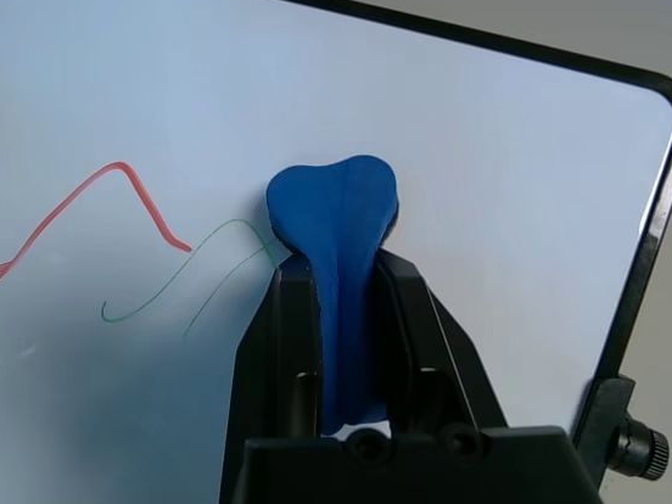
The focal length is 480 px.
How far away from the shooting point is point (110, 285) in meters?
0.20

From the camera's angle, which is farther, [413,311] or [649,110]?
[649,110]

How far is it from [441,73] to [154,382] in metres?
0.17

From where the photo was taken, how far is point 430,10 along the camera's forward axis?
195 mm

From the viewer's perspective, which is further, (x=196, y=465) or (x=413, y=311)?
(x=196, y=465)

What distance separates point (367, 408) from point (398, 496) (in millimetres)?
65

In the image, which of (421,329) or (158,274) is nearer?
(421,329)

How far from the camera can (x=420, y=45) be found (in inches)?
7.54

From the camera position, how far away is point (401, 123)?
0.19 metres

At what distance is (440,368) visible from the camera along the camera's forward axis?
0.09 meters

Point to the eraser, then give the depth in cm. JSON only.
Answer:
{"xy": [336, 228], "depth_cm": 14.1}

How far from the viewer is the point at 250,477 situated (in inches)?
2.46

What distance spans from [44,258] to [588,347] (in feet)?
0.72

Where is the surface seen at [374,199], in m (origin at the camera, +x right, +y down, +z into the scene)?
(0.012, -0.016, 0.143)

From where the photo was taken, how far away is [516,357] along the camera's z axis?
170mm

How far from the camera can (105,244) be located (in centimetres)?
20.2

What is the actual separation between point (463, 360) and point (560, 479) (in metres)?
0.03

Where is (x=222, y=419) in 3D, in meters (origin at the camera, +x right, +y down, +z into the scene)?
(-0.044, 0.064, 0.185)
